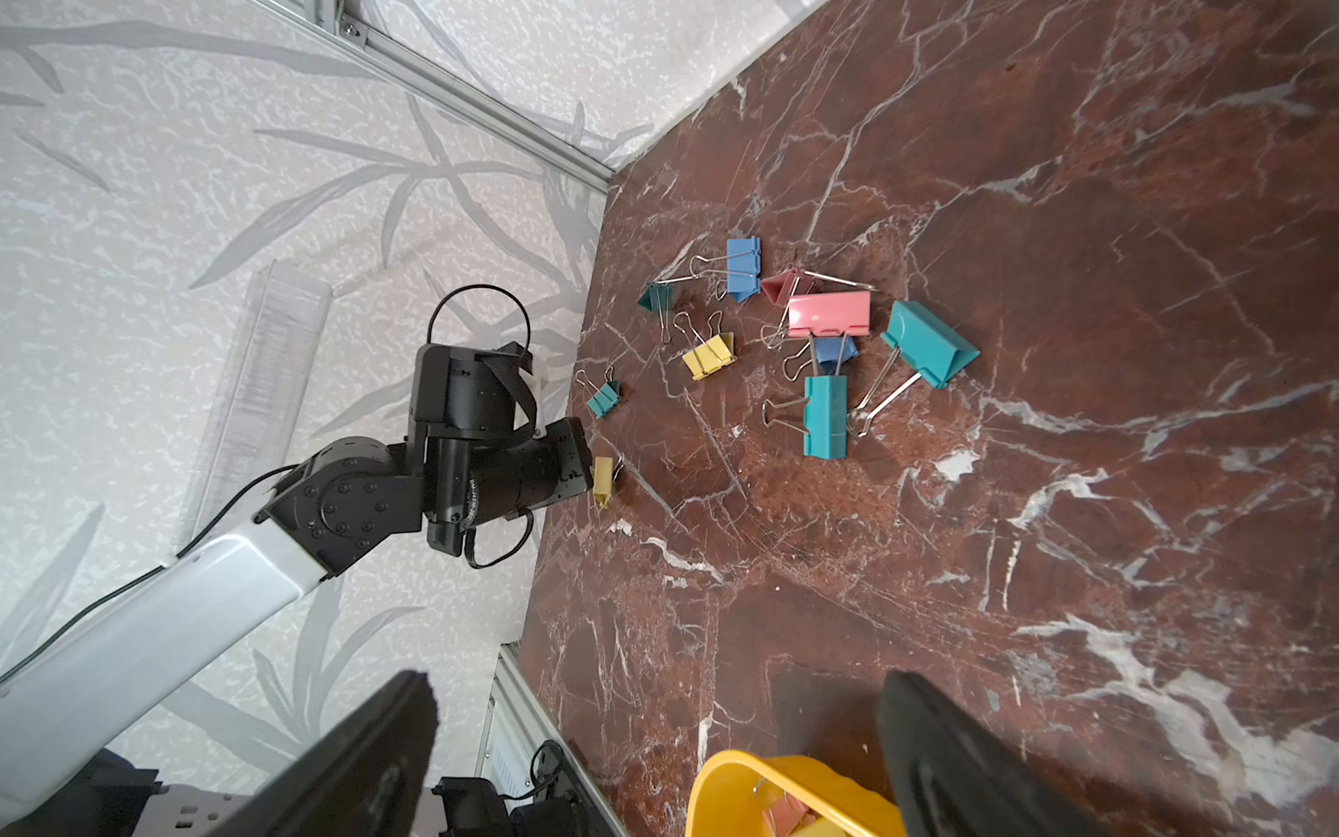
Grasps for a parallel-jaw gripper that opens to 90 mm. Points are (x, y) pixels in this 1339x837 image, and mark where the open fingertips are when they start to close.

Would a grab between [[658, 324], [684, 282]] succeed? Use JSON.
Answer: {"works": true}

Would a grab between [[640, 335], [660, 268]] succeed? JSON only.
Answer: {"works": false, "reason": "misses"}

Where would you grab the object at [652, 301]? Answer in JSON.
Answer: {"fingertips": [[665, 327], [671, 278]]}

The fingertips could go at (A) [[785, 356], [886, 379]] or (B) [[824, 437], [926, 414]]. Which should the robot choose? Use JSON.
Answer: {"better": "A", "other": "finger_hits_object"}

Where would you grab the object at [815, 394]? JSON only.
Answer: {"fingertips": [[796, 366], [879, 347]]}

